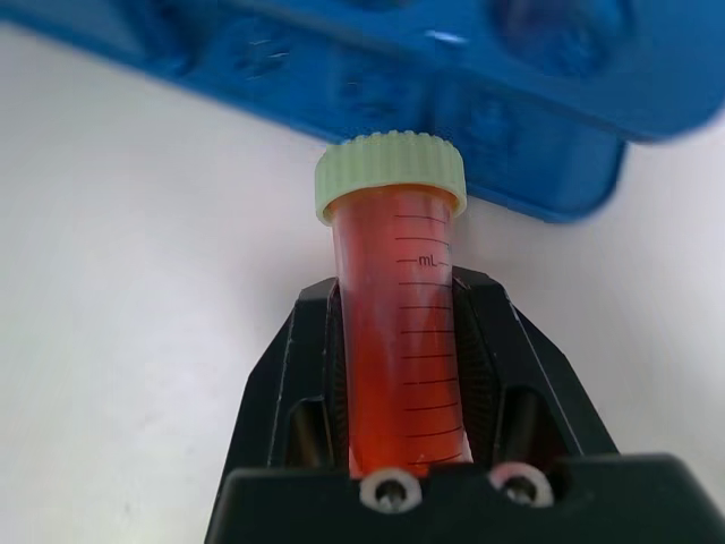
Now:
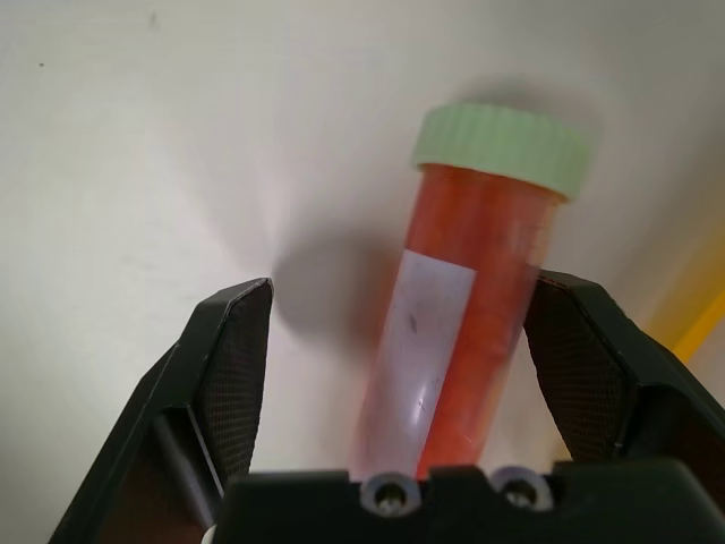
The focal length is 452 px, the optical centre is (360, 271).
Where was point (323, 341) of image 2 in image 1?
out of view
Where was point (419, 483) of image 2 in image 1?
on the gripper
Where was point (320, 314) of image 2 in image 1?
out of view
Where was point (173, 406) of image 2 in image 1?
on the gripper
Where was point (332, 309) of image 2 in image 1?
out of view
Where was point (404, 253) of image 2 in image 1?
moved
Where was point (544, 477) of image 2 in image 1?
on the gripper
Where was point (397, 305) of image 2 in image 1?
moved
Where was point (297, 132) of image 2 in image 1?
out of view
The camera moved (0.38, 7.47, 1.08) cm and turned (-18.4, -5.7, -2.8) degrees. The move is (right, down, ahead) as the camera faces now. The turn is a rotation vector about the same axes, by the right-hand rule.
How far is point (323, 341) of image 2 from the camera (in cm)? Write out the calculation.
Same point in image 1: out of view, so can't triangulate
Depth ≈ 11.6 cm
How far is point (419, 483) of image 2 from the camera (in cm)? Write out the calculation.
Same point in image 1: it moves with the camera, so can't triangulate
Depth ≈ 5.7 cm
